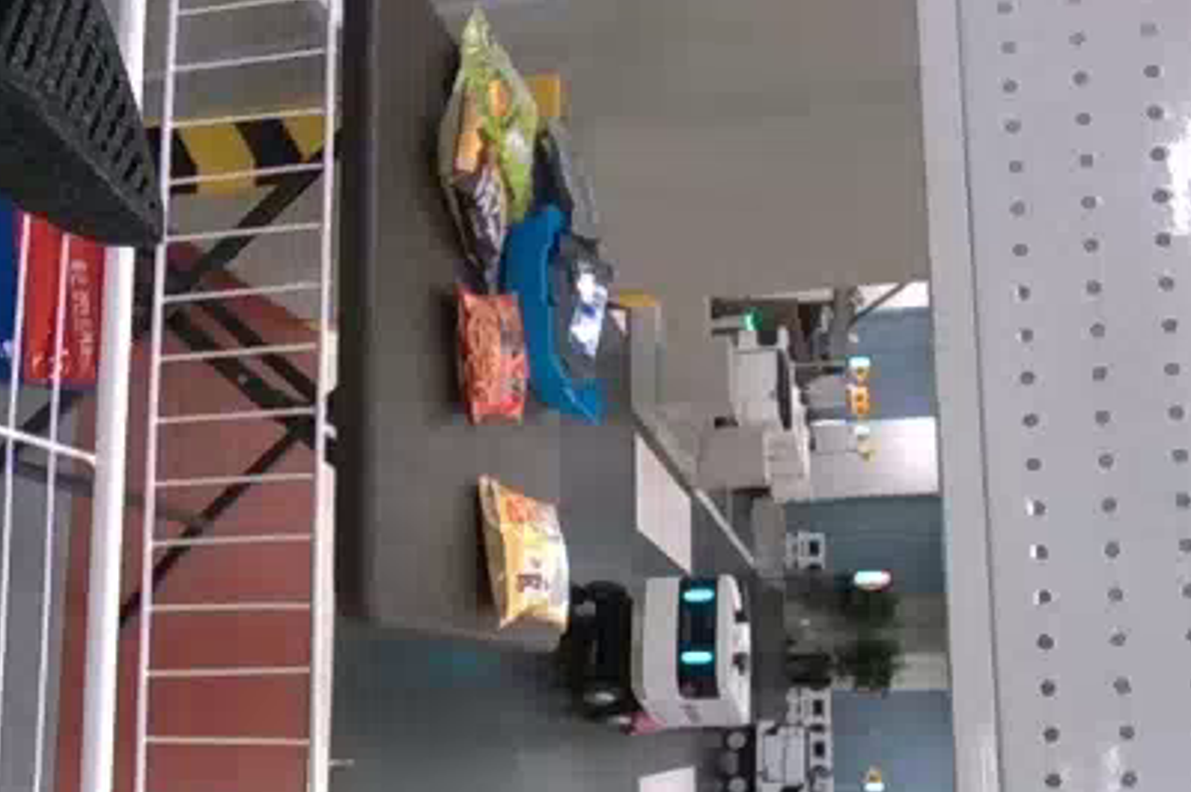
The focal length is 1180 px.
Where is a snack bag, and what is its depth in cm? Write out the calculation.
Location: (522, 528)
Opposite edges: (517, 493), (535, 617)
Size in the image = √((535 - 517)² + (617 - 493)²) = 125 px
Real size ≈ 16.5 cm
Distance from the camera = focal length × real size / size in the image = 1180 × 16.5 / 125 = 155.8 cm
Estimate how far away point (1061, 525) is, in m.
0.411
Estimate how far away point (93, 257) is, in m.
0.508
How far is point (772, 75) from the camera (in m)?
1.746
